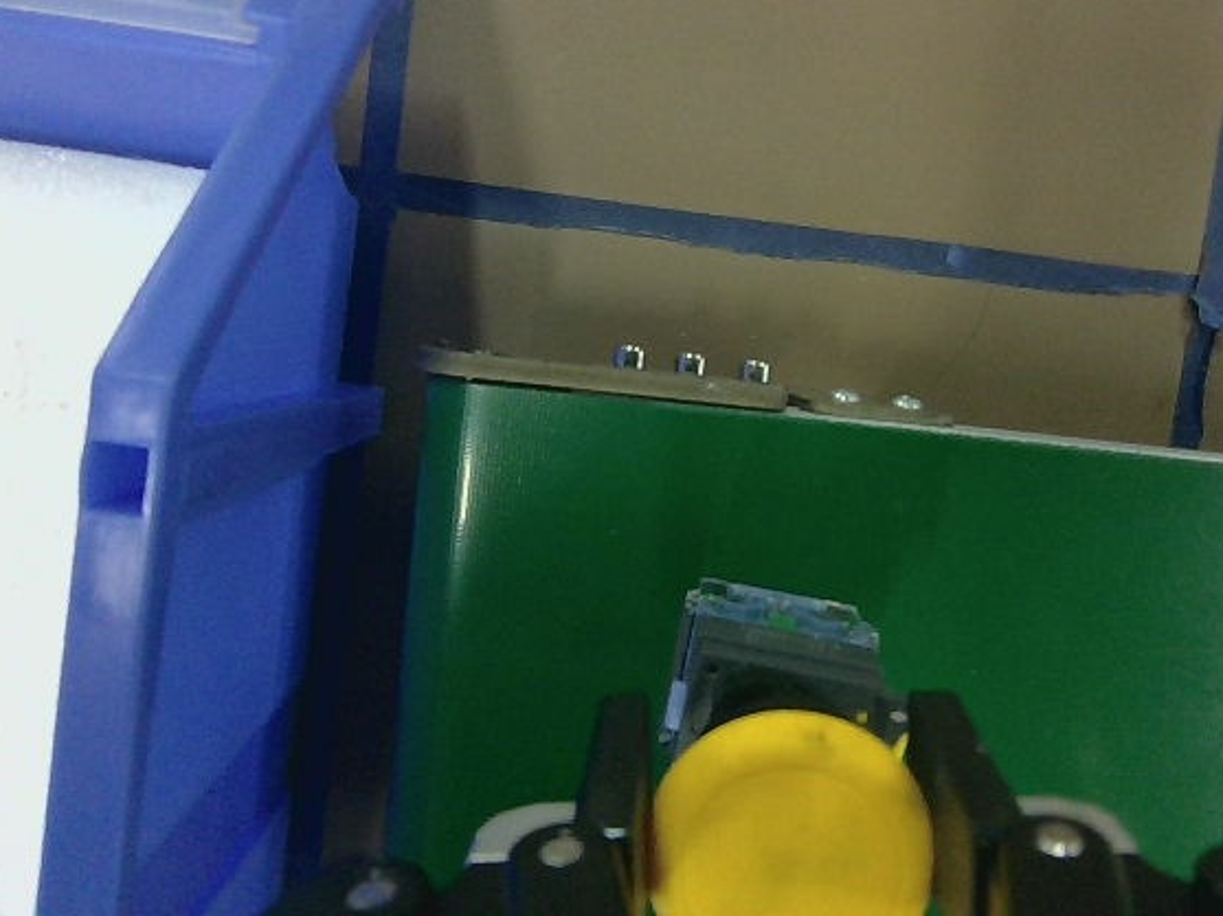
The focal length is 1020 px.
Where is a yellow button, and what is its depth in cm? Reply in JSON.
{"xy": [787, 816], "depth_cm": 13.7}
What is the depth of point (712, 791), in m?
0.14
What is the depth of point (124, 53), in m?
0.22
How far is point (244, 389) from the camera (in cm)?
20.2
